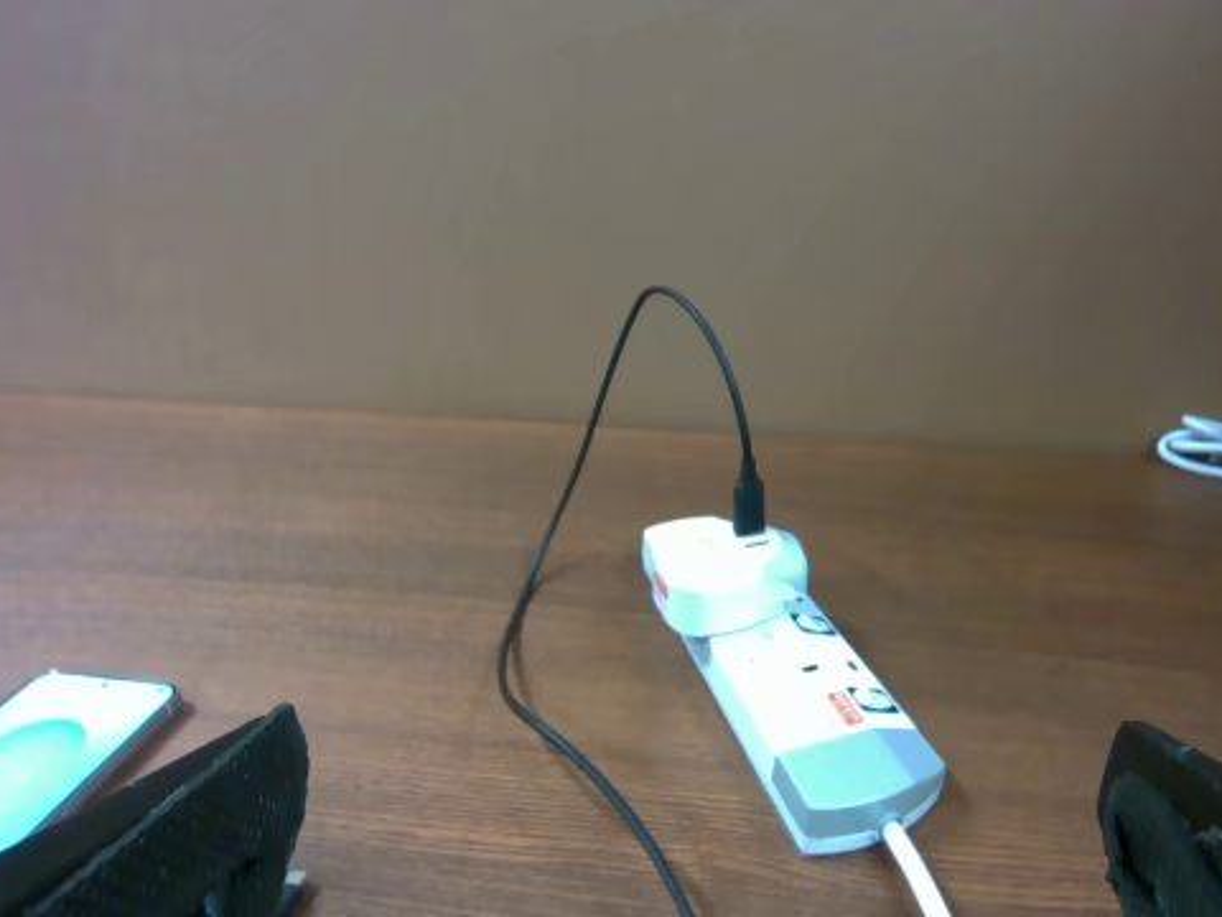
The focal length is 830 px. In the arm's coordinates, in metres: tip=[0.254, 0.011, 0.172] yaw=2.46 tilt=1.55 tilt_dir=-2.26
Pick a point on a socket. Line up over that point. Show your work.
Socket: pixel (795, 686)
Where the gripper would land: below the picture
Gap right in the picture ≈ 0.044 m
Gap up in the picture ≈ 0.199 m
Picture right, in the arm's axes = (cos(yaw), sin(yaw)) = (cos(2.46), sin(2.46)) = (-0.777, 0.630)
Picture up, in the arm's axes = (-sin(yaw), cos(yaw)) = (-0.630, -0.777)
Move = gap right × picture right + gap up × picture up = 0.044 × (-0.777, 0.630) + 0.199 × (-0.630, -0.777) = (-0.160, -0.127) m
Goal = tip + move = (0.254, 0.011) + (-0.160, -0.127) = (0.094, -0.116) m
Length of the move = √((-0.160)² + (-0.127)²) = 0.204 m
Lined up before the move (within 0.02 m)? 0.204 ≥ 0.02, so no
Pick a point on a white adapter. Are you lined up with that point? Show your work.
White adapter: pixel (724, 571)
Where the gripper would land: below the picture
Gap right in the picture ≈ 0.013 m
Gap up in the picture ≈ 0.237 m
Picture right, in the arm's axes = (cos(yaw), sin(yaw)) = (cos(2.46), sin(2.46)) = (-0.777, 0.630)
Picture up, in the arm's axes = (-sin(yaw), cos(yaw)) = (-0.630, -0.777)
Move = gap right × picture right + gap up × picture up = 0.013 × (-0.777, 0.630) + 0.237 × (-0.630, -0.777) = (-0.159, -0.176) m
Goal = tip + move = (0.254, 0.011) + (-0.159, -0.176) = (0.095, -0.165) m
Length of the move = √((-0.159)² + (-0.176)²) = 0.237 m
Lined up (within 0.02 m)? 0.237 ≥ 0.02, so no
